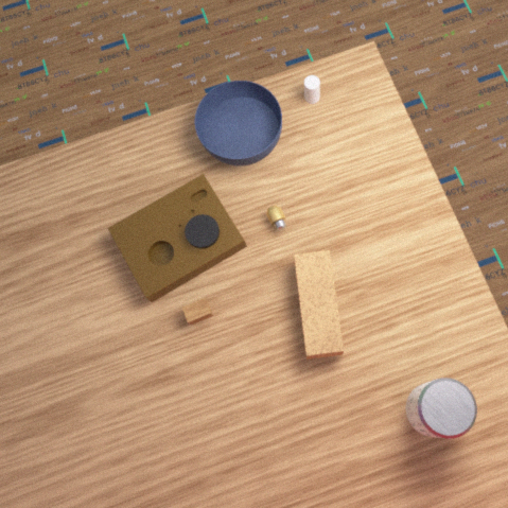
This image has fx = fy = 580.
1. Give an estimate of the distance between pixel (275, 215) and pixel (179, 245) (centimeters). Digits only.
15
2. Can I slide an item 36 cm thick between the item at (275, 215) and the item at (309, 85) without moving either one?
no
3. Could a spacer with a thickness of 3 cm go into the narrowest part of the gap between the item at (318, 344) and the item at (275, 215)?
yes
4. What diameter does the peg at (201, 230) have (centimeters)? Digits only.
5
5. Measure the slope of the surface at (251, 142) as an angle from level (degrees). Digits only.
0
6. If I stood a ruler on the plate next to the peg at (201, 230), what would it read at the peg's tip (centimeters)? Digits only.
1
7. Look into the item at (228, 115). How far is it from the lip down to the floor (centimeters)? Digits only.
4
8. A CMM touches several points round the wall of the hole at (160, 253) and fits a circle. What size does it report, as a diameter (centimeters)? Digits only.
4
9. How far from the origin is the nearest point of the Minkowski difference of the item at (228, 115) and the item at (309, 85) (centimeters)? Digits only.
5
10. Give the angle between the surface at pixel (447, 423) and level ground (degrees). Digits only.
0
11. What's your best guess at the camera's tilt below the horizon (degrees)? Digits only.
73
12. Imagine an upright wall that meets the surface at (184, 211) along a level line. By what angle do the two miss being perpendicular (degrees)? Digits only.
0
